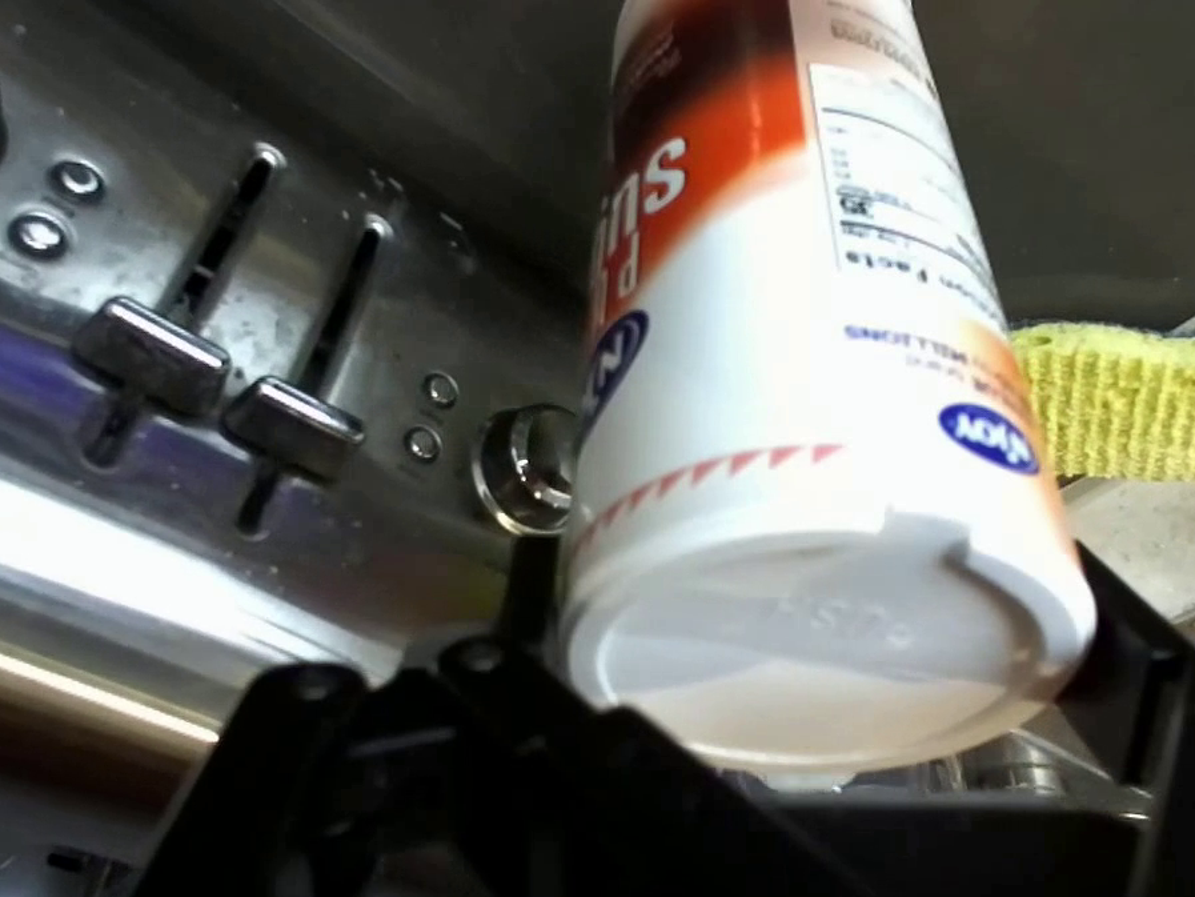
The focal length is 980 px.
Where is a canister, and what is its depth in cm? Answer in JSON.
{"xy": [792, 333], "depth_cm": 13.5}
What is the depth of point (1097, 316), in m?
0.350
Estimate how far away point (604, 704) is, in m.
0.145
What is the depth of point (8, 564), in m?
0.197
